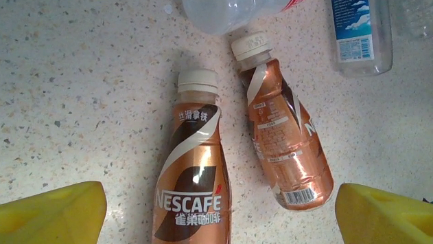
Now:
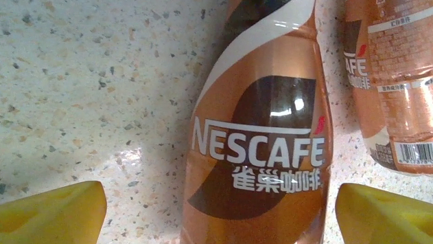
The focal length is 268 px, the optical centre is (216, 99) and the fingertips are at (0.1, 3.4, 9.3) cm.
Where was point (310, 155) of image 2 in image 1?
[213, 205]
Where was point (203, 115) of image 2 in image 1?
[161, 187]
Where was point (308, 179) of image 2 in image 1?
[213, 217]
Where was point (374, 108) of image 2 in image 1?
[269, 171]
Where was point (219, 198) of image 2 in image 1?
[169, 231]
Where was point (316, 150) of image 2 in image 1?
[216, 202]
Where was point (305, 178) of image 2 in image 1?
[211, 216]
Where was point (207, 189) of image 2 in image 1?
[163, 226]
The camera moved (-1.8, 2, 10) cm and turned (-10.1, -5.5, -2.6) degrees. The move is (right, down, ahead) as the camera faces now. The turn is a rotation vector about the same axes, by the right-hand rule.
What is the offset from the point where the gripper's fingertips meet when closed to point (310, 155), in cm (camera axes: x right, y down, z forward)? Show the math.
In image 1: (213, 205)
Lens distortion: small
With the camera's turn undone = (213, 205) rotated by (10.1, 5.5, 2.6) degrees = (235, 154)
Parallax in x = 235 − 310 = -75 px
Pixels from centre = 235 − 216 = 19 px
Depth = (focal length × move right − pixels from centre × move ahead) / parallax = (268 × (-1.8) − 19 × 10) / (-75) = (-482.4 − 190) / (-75) = -672.4 / (-75) = 9.0 cm
Right of the camera = (x − centre x) × depth / focal length = (310 − 216) × 9.0 / 268 = 3.2 cm
Down from the camera = (y − centre y) × depth / focal length = (155 − 99) × 9.0 / 268 = 1.9 cm
From the fingertips = (right, down, depth) − fingertips = (3.2, 1.9, 9.0) − (0.1, 3.4, 9.3) = (3.1, -1.5, -0.3) cm
Between the fingers? maybe
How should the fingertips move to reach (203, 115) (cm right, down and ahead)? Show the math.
In image 1: (161, 187)
Lens distortion: small
With the camera's turn undone = (161, 187) rotated by (10.1, 5.5, 2.6) degrees = (186, 134)
Parallax in y = 134 − 115 = 19 px
Pixels from centre = 134 − 99 = 35 px
Depth = (focal length × move down − pixels from centre × move ahead) / parallax = (268 × 2 − 35 × 10) / 19 = (536 − 350) / 19 = 186 / 19 = 9.8 cm
Right of the camera = (x − centre x) × depth / focal length = (203 − 216) × 9.8 / 268 = -0.5 cm
Down from the camera = (y − centre y) × depth / focal length = (115 − 99) × 9.8 / 268 = 0.6 cm
From the fingertips = (right, down, depth) − fingertips = (-0.5, 0.6, 9.8) − (0.1, 3.4, 9.3) = (-0.6, -2.8, 0.5) cm
Between the fingers? no
